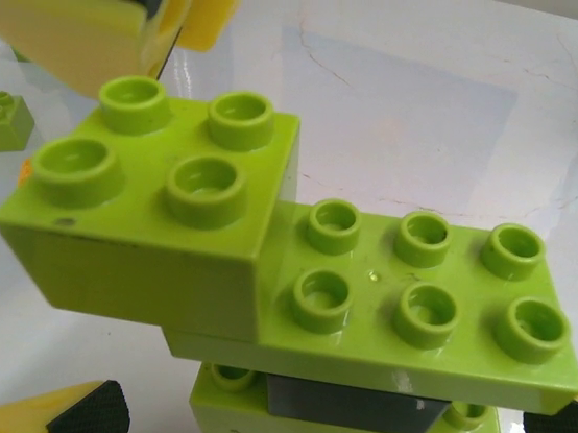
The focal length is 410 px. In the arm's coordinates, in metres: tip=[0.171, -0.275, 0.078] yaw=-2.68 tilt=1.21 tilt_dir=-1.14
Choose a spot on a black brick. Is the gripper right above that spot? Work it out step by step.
Black brick: pixel (350, 402)
Where the gripper would land: (325, 402)
Gap right in the picture ≈ 0.002 m
Gap up in the picture ≈ -0.009 m
Picture right, in the arm's axes = (cos(yaw), sin(yaw)) = (cos(-2.68), sin(-2.68)) = (-0.895, -0.445)
Picture up, in the arm's axes = (-sin(yaw), cos(yaw)) = (0.445, -0.895)
Move = gap right × picture right + gap up × picture up = 0.002 × (-0.895, -0.445) + (-0.009) × (0.445, -0.895) = (-0.006, 0.007) m
New position = tip + move = (0.171, -0.275) + (-0.006, 0.007) = (0.165, -0.268) m
Distance to move = √((-0.006)² + 0.007²) = 0.009 m
Lined up (within 0.02 m)? 0.009 < 0.02, so yes
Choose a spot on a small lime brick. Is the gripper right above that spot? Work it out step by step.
Small lime brick: pixel (6, 117)
Where the gripper would land: (325, 402)
Gap right in the picture ≈ -0.180 m
Gap up in the picture ≈ 0.179 m
Picture right, in the arm's axes = (cos(yaw), sin(yaw)) = (cos(-2.68), sin(-2.68)) = (-0.895, -0.445)
Picture up, in the arm's axes = (-sin(yaw), cos(yaw)) = (0.445, -0.895)
Move = gap right × picture right + gap up × picture up = -0.180 × (-0.895, -0.445) + 0.179 × (0.445, -0.895) = (0.241, -0.080) m
New position = tip + move = (0.171, -0.275) + (0.241, -0.080) = (0.412, -0.355) m
Distance to move = √(0.241² + (-0.080)²) = 0.254 m
Lined up (within 0.02 m)? 0.254 ≥ 0.02, so no
